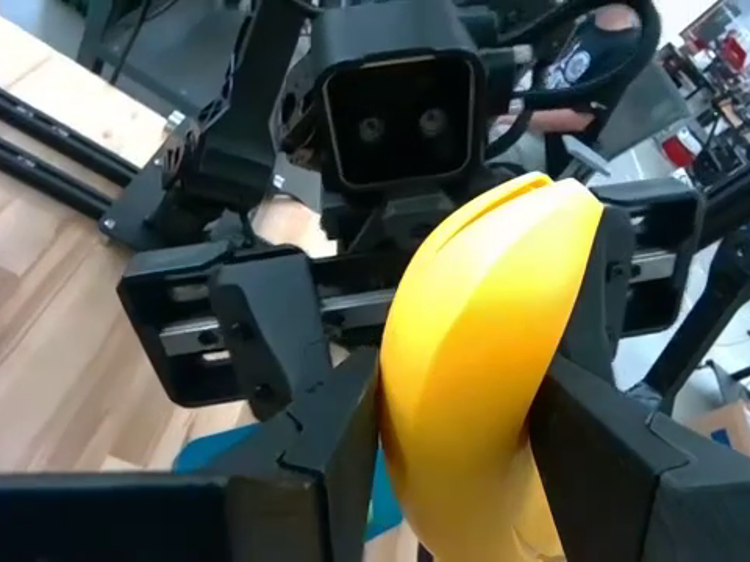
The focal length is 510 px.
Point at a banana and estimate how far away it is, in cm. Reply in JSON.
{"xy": [482, 344], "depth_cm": 8.4}
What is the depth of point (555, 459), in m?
0.087
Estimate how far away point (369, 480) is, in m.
0.089
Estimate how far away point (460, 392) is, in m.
0.086
